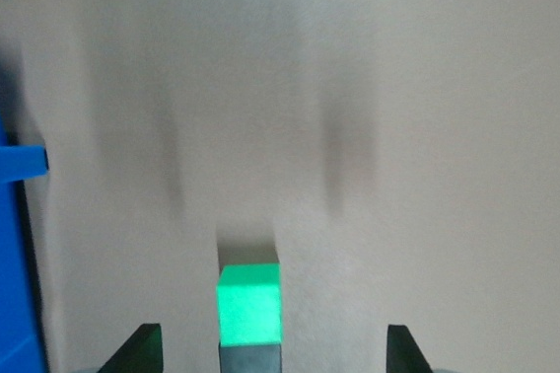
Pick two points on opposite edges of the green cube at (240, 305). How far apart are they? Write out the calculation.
Actual size ≈ 3.1 cm
Endpoints: (218, 306), (280, 304)
Size in pixels = √((280 - 218)² + (306 - 304)²) = 62 px
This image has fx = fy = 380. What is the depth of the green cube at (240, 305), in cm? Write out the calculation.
Distance from the camera = focal length × actual size / size in pixels = 380 × 3.1 / 62 = 19.0 cm
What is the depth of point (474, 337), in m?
0.246
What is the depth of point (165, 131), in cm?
21.9
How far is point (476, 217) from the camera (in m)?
0.232
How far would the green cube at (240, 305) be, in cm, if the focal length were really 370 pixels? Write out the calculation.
Distance from the camera = focal length × actual size / size in pixels = 370 × 3.1 / 62 = 18.5 cm
